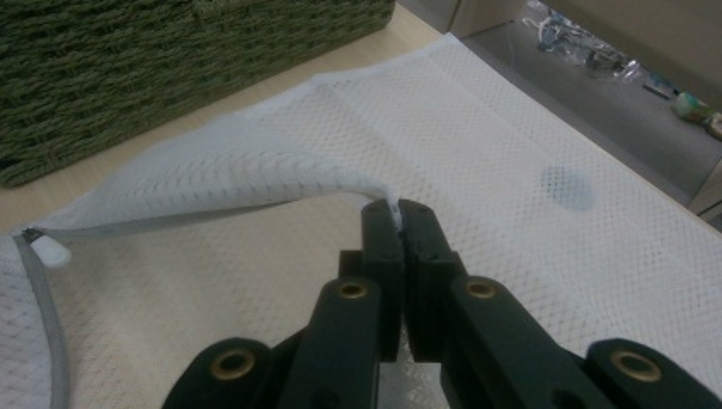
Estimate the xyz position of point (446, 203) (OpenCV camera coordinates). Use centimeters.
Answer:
(6.4, 0.0, 27.5)

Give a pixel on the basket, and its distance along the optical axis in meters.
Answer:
(128, 69), 0.228 meters

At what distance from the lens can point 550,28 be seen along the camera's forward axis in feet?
4.95

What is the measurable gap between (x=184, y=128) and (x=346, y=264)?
0.24 m

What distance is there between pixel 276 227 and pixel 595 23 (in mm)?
1204

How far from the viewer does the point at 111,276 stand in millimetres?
205

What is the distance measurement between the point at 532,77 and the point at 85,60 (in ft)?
4.84

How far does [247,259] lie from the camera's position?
0.23 m

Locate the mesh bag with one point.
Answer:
[477, 135]

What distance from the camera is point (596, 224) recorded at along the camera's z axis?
28.8cm

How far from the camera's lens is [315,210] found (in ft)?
0.83

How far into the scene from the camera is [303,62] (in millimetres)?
334

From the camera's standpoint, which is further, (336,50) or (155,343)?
(336,50)

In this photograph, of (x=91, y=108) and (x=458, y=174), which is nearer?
(x=91, y=108)

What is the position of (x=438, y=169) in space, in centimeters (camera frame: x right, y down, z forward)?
(6.1, -2.7, 29.2)

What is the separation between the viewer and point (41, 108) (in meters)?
0.21

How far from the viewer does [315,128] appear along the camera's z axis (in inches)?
11.59

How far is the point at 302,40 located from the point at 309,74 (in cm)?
2.8

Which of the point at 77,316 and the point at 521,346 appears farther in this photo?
the point at 77,316
